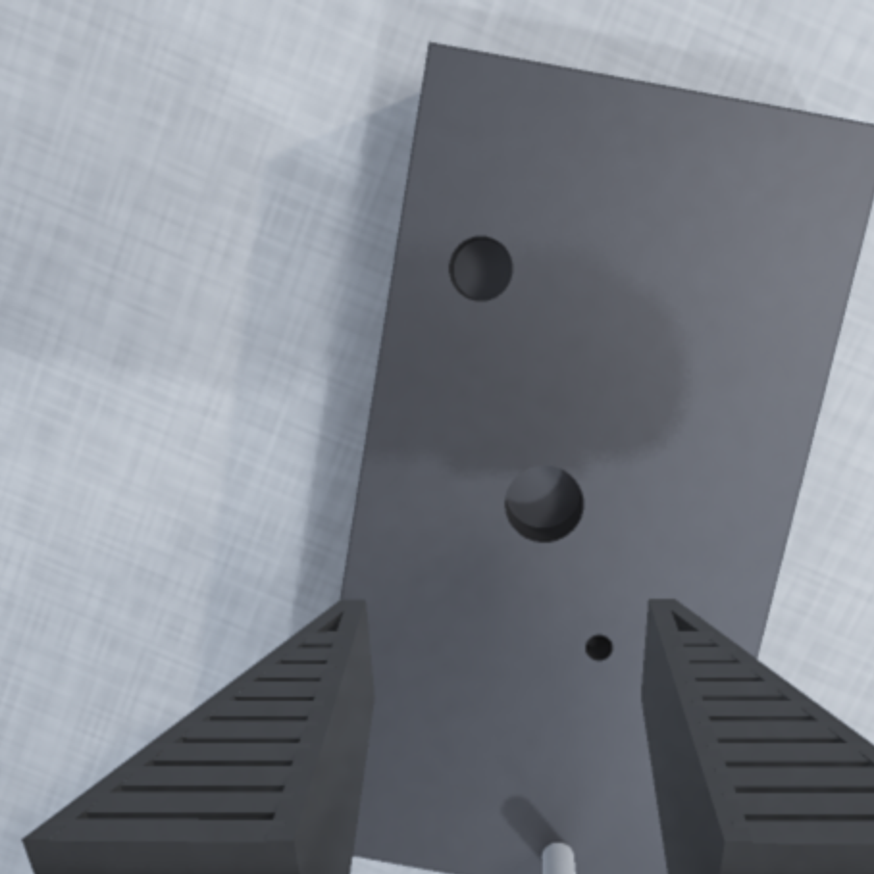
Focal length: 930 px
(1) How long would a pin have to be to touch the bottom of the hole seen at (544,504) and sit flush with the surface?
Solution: around 0.4 inches
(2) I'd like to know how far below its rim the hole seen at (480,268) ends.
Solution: around 0.6 inches
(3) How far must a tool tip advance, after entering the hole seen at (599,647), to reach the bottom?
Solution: around 0.3 inches
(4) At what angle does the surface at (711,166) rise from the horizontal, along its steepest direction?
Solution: around 0°
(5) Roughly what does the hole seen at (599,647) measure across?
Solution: around 0.2 inches
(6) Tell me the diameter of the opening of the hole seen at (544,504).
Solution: around 0.6 inches
